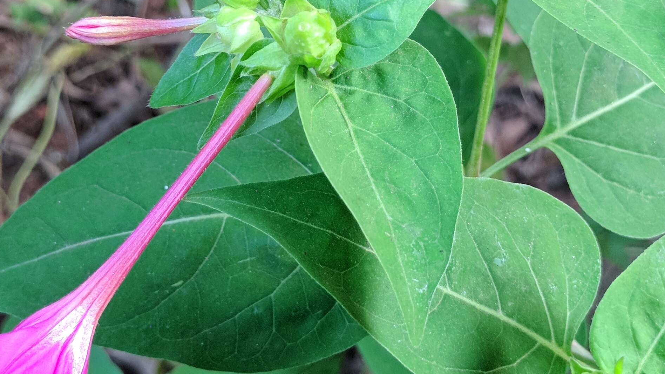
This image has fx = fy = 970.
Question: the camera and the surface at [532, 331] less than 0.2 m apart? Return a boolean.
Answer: True

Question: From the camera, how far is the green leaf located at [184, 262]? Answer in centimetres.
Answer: 12.6 cm

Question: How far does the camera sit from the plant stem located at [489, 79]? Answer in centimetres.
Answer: 12.3 cm

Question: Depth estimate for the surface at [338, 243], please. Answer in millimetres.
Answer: 106 mm

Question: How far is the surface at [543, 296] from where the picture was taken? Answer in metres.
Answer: 0.114 m

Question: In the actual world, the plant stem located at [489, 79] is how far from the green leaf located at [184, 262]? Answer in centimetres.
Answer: 4.6 cm

